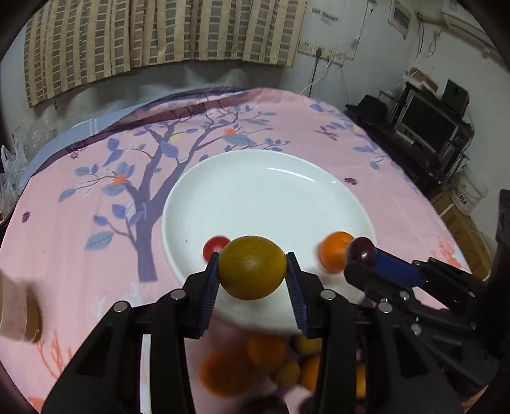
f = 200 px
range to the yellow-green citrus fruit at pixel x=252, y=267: 0.096 m
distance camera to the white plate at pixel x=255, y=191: 0.272 m
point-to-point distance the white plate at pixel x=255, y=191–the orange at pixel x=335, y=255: 0.138 m
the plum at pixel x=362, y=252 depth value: 0.122 m
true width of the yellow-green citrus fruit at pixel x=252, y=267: 0.039 m
